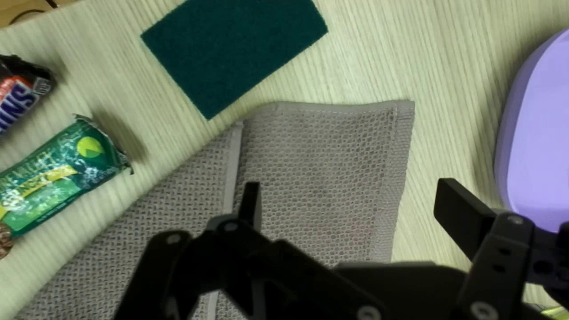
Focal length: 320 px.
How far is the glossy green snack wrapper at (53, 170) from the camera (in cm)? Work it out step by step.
Physical size ~ 4.2 cm
Endpoints: (40, 146), (71, 202)
Apparent size = sqrt((71 - 40)**2 + (202 - 146)**2) = 64 px
Depth = focal length * physical size / apparent size = 320 * 4.2 / 64 = 21.0 cm
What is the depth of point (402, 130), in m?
0.269
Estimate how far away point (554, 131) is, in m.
0.298
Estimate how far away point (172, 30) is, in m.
0.214
